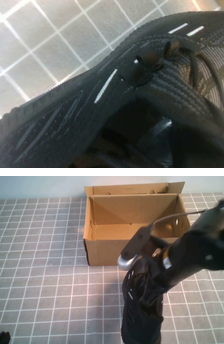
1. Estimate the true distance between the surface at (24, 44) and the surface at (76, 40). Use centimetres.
6.0
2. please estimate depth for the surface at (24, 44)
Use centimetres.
24.8
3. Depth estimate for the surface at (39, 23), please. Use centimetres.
24.8
